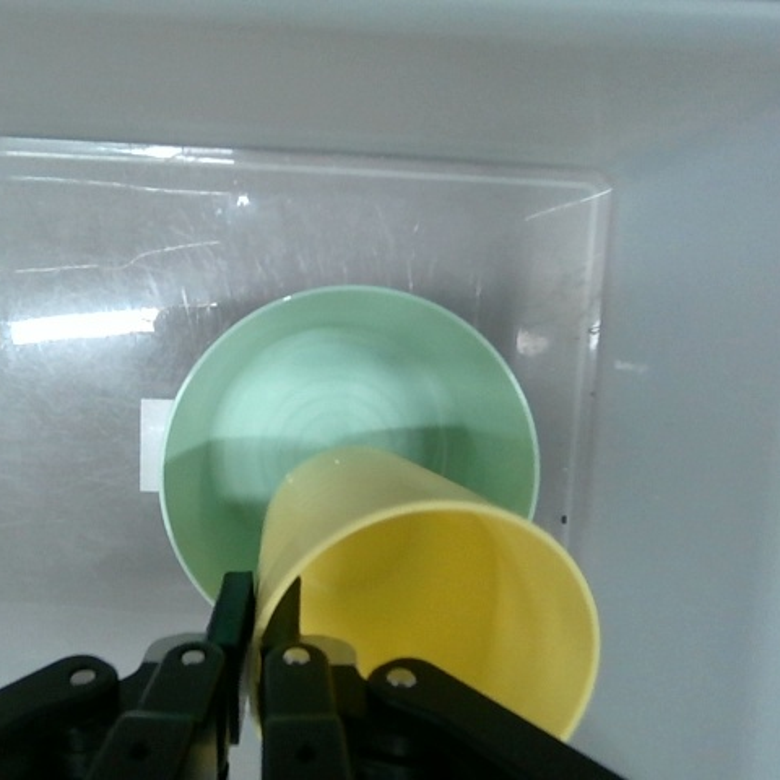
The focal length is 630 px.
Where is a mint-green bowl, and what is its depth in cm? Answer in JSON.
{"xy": [332, 366], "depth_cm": 24.1}
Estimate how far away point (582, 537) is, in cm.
25.3
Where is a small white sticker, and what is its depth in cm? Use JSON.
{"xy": [155, 410], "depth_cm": 23.9}
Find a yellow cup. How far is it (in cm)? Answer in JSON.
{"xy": [415, 569], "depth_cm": 21.9}
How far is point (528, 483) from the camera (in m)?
0.21
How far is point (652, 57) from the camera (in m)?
0.15
